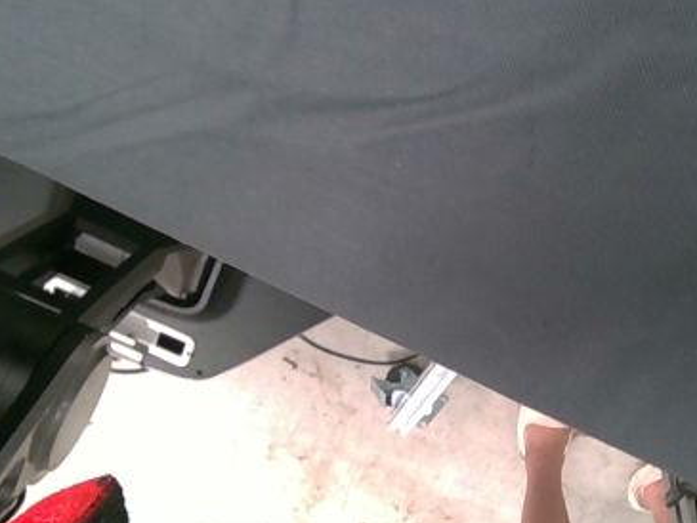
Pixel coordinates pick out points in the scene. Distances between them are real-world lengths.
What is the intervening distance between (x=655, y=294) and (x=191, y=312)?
2.667 feet

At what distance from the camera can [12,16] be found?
23.0 centimetres

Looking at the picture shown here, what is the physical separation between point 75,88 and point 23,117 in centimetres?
2.3

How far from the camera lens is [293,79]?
8.80 inches

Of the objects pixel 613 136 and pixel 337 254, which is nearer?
pixel 613 136

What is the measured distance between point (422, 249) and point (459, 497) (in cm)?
148.6

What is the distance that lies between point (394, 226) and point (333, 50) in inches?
2.32

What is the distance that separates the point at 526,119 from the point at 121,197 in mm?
137

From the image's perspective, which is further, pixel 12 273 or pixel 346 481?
pixel 346 481

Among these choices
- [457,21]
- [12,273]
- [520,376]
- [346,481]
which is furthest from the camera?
[346,481]

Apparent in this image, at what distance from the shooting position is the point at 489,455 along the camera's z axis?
1.53 meters

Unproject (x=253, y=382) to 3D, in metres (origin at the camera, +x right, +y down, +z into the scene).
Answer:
(-0.194, 0.253, 1.534)

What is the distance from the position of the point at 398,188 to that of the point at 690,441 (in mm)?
149

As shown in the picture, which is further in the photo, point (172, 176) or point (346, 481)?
point (346, 481)

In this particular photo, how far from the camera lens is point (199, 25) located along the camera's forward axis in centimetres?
22.1

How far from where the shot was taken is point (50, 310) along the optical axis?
0.57m

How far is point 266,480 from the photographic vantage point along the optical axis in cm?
167.2

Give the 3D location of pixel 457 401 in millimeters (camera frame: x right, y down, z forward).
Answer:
(224, 287, 1472)

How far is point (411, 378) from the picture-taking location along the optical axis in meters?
1.33

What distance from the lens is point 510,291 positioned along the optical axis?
9.71 inches

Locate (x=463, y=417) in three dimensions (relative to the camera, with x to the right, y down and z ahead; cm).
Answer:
(23.9, 32.3, 149.2)

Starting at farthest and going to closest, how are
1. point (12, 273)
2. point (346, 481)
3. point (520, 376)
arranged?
point (346, 481), point (12, 273), point (520, 376)

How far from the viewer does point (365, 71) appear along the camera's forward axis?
21.8 centimetres
